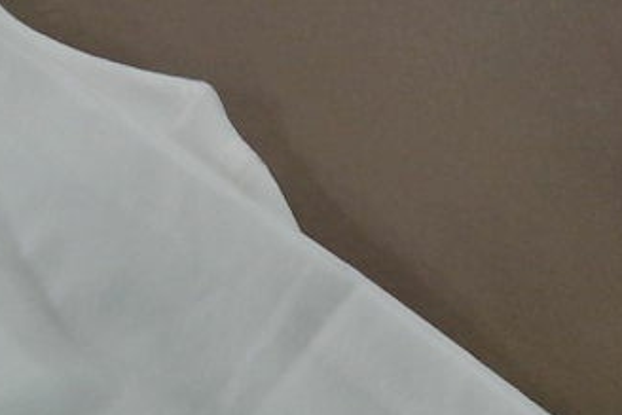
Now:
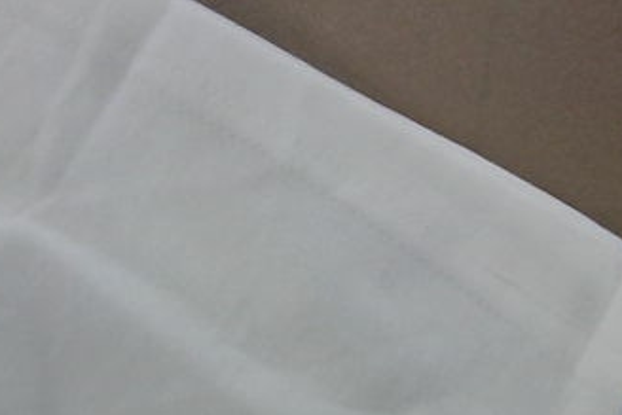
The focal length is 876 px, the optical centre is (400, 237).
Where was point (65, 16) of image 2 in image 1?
[260, 284]
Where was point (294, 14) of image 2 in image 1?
[461, 309]
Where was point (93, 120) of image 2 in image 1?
[277, 383]
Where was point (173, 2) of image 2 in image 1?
[355, 285]
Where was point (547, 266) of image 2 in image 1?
out of view
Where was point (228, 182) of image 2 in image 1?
out of view
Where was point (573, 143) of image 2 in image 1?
out of view
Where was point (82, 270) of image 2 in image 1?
out of view
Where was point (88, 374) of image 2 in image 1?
out of view
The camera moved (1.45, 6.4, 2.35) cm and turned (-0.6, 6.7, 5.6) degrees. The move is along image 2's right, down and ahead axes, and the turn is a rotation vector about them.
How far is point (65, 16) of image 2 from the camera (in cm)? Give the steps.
In image 1: (260, 284)
Lens distortion: small
With the camera's turn undone = (260, 284) rotated by (0.6, -6.7, -5.6) degrees = (158, 295)
Parallax in y = 295 - 16 = 279 px
Pixels from centre = 295 - 237 = 58 px
Depth = (focal length × move down - pixels from centre × move ahead) / parallax = (876 × 6.4 - 58 × 2.35) / 279 = (5606.4 - 136.3) / 279 = 5470.1 / 279 = 19.6 cm
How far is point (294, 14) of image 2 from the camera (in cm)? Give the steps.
In image 1: (461, 309)
Lens distortion: small
With the camera's turn undone = (461, 309) rotated by (0.6, -6.7, -5.6) degrees = (365, 298)
Parallax in y = 298 - 14 = 284 px
Pixels from centre = 298 - 237 = 61 px
Depth = (focal length × move down - pixels from centre × move ahead) / parallax = (876 × 6.4 - 61 × 2.35) / 284 = (5606.4 - 143.35) / 284 = 5463.05 / 284 = 19.2 cm
